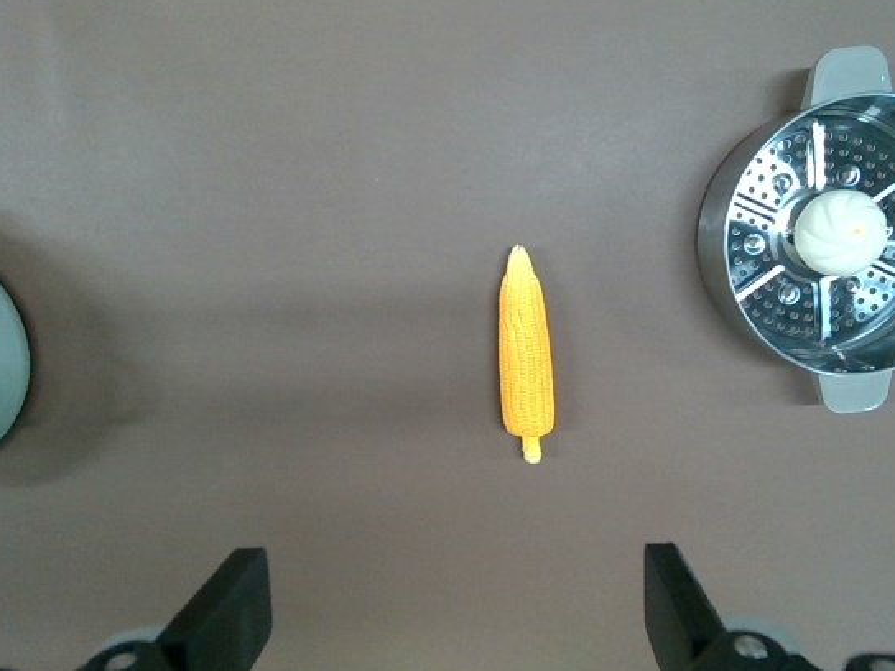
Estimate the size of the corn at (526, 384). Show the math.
Real span ≈ 21.0 cm
Endpoints: (518, 245), (531, 462)
Span in the image = sqrt((531 - 518)^2 + (462 - 245)^2) = 217 px
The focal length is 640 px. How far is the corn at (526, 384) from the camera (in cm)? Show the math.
Depth = focal length * real span / span in the image = 640 * 21.0 / 217 = 61.9 cm
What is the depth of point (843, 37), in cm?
57.4
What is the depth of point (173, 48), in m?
0.579
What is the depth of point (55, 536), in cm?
66.3
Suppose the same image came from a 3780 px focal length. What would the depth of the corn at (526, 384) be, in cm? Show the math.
Depth = focal length * real span / span in the image = 3780 * 21.0 / 217 = 365.8 cm
